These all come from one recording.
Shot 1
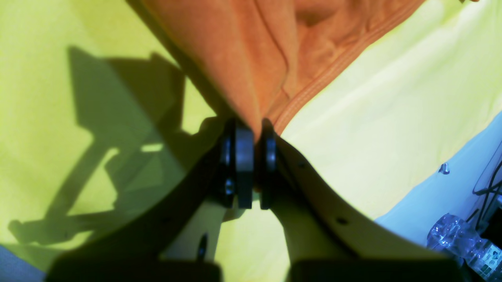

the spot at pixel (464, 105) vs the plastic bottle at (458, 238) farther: The plastic bottle at (458, 238).
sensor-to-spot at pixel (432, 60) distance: 18 cm.
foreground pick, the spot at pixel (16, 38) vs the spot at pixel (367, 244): The spot at pixel (367, 244).
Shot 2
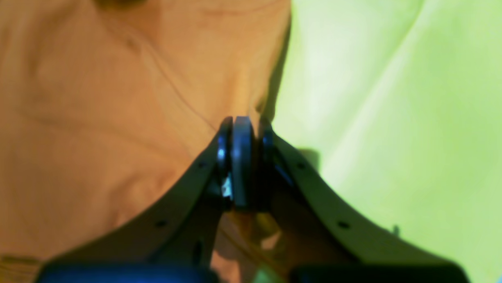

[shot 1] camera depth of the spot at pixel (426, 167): 29 cm.
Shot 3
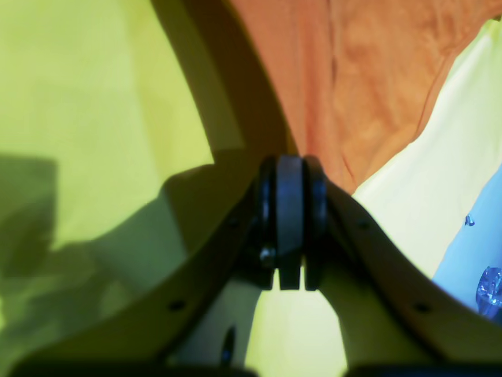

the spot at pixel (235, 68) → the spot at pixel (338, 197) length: 9 cm.
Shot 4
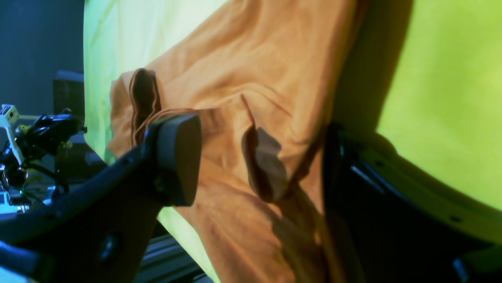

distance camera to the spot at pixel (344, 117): 9 cm.
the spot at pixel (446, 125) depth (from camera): 7 cm.
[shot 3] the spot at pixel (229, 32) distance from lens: 14 cm.
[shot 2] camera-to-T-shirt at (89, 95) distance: 14 cm.
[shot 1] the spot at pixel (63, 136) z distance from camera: 10 cm.
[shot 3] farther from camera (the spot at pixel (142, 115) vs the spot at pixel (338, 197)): The spot at pixel (142, 115).
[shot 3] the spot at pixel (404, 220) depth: 30 cm.
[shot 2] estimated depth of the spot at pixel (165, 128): 14 cm.
